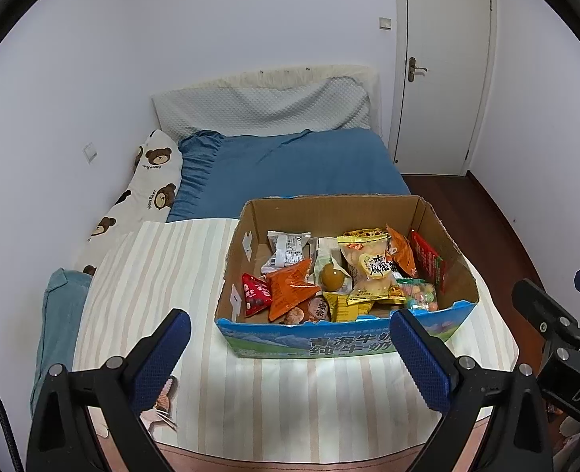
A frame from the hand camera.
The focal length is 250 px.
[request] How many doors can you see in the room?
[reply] One
[request] Looking from the camera, how much further away is the cream-and-beige striped blanket located at (x=160, y=283) than the small red packet located at (x=254, y=293)? Reply in plain English.
[reply] Roughly 6.2 centimeters farther from the camera.
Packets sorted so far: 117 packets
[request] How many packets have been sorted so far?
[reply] So far, 117 packets have been sorted.
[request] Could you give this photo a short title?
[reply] Box of Snacks on a Bed
[request] Please tell me the depth of the closed white door located at (x=445, y=69) as seen from the camera. Reply in plain English.
[reply] The depth is 113.2 centimeters.
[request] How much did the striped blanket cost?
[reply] Can't tell from the photo
[request] Give me the range from the camera to the white printed sachet located at (x=288, y=248). Reply in plain English.
[reply] Somewhere near 42.2 centimeters.
[request] With the point located at (x=290, y=287) as zero, what's the depth of the blue bedsheet located at (x=288, y=168)? Reply in plain English.
[reply] It's 86.1 centimeters deeper.
